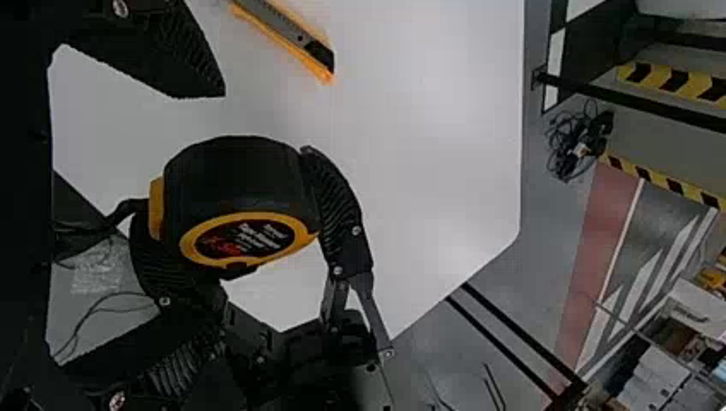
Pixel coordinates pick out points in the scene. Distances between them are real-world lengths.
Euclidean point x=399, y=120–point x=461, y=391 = 348.3 centimetres
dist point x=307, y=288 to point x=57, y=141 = 36.4 centimetres
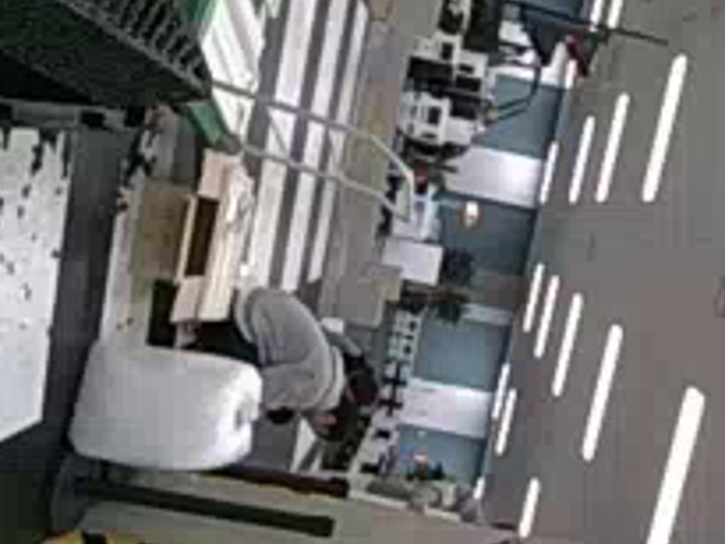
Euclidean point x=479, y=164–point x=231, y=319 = 942.0 centimetres
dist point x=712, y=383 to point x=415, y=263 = 742.2 centimetres
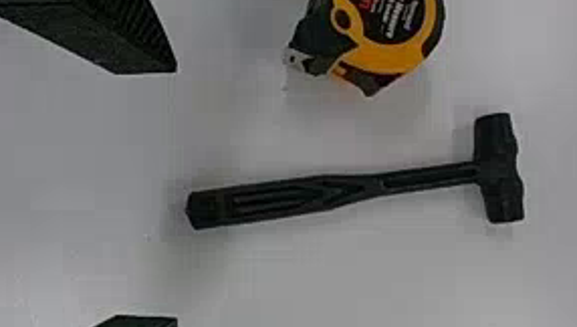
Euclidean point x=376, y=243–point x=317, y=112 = 8.8 centimetres
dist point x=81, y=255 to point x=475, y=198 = 23.6 centimetres
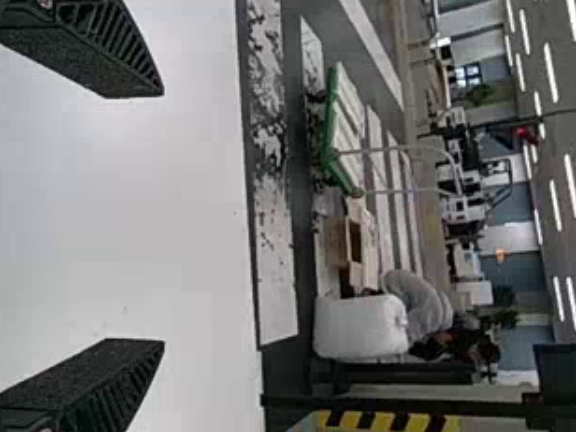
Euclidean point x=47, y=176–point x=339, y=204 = 295.0 centimetres
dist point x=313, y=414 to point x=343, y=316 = 59.0 centimetres
